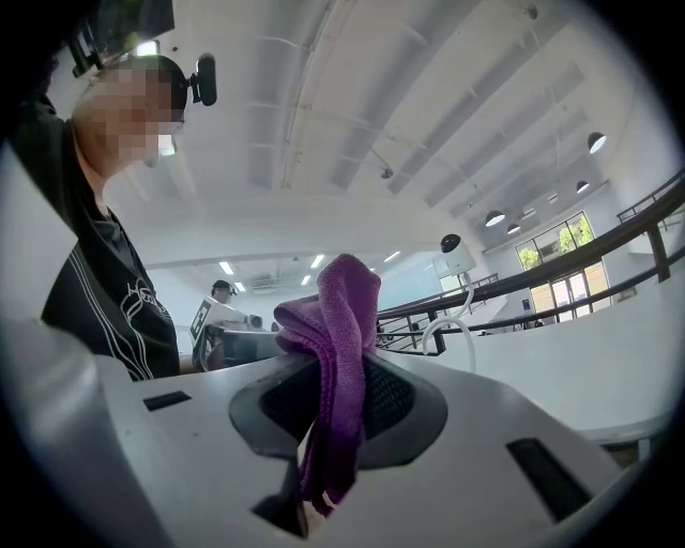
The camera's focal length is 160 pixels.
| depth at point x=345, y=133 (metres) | 2.23 |
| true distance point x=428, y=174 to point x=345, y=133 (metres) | 2.53 |
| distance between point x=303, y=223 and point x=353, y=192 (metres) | 1.52 |
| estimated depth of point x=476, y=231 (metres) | 5.72 |
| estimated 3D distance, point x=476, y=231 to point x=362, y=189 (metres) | 5.73 |
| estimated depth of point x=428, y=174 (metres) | 3.52 |
